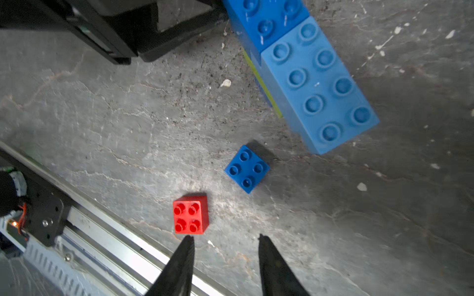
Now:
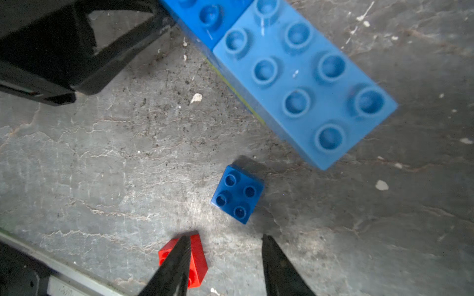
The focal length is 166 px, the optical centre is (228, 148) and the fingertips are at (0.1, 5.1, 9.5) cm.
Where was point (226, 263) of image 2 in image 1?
[224, 223]
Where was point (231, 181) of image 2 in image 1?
[244, 157]
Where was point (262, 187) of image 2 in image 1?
[267, 168]
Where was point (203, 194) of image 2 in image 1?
[216, 165]
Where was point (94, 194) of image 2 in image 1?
[121, 145]
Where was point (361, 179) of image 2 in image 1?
[347, 179]
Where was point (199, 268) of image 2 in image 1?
[202, 223]
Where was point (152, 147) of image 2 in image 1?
[179, 117]
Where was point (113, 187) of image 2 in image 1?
[140, 143]
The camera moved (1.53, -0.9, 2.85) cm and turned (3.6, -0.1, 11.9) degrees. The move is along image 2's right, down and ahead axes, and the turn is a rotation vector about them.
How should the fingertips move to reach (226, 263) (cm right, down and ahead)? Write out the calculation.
Same point in image 1: (224, 223)
Lens distortion: small
Without the rotation = (224, 223) rotated by (-3.6, 0.1, -11.9) degrees = (241, 235)
Disparity in y = 235 - 263 = -28 px
Pixels from centre = 235 - 148 = 87 px
Depth = (focal length * move down - pixels from centre * move ahead) / disparity = (166 * (-0.9) - 87 * 2.85) / (-28) = (-149.4 - 247.95) / (-28) = -397.35 / (-28) = 14.2 cm
Right of the camera: about -0.2 cm
Down from the camera: about 9.2 cm
Offset = (right, down, depth) - fingertips = (-0.2, 9.2, 14.2) - (0.1, 5.1, 9.5) = (-0.3, 4.1, 4.7) cm
Between the fingers? no
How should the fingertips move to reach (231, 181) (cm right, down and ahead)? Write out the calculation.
Same point in image 1: (244, 157)
Lens distortion: small, but non-square pixels can throw off triangulation
Depth by eye: about 12.7 cm
Right of the camera: about 0.2 cm
Down from the camera: about 2.3 cm
Offset = (right, down, depth) - fingertips = (0.2, 2.3, 12.7) - (0.1, 5.1, 9.5) = (0.1, -2.8, 3.2) cm
Between the fingers? no
